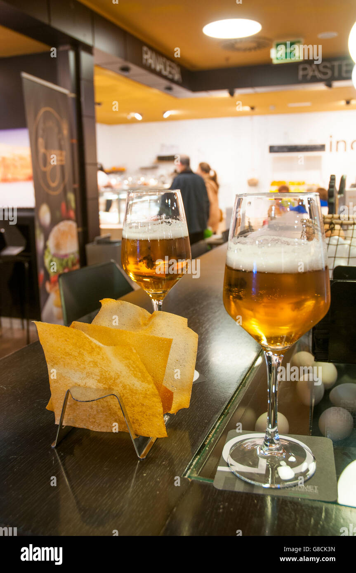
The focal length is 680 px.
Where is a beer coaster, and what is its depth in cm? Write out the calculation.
Location: (304, 491)
Endpoints: (215, 474), (335, 472)
Size in pixels = √((335 - 215)² + (474 - 472)²) = 120 px
Actual size ≈ 9.2 cm
Distance from the camera = focal length × actual size / size in pixels = 680 × 9.2 / 120 = 52.1 cm
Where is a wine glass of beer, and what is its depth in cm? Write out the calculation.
Location: (276, 314)
Endpoints: (272, 486), (279, 195)
Size in pixels = √((279 - 272)² + (486 - 195)²) = 291 px
Actual size ≈ 22.8 cm
Distance from the camera = focal length × actual size / size in pixels = 680 × 22.8 / 291 = 53.3 cm
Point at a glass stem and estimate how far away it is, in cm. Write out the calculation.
Location: (272, 405)
Endpoints: (270, 454), (272, 352)
Size in pixels = √((272 - 270)² + (454 - 352)²) = 102 px
Actual size ≈ 8.3 cm
Distance from the camera = focal length × actual size / size in pixels = 680 × 8.3 / 102 = 55.3 cm
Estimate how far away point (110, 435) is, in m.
0.585
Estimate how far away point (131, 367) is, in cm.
55.1
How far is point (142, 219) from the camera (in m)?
0.716
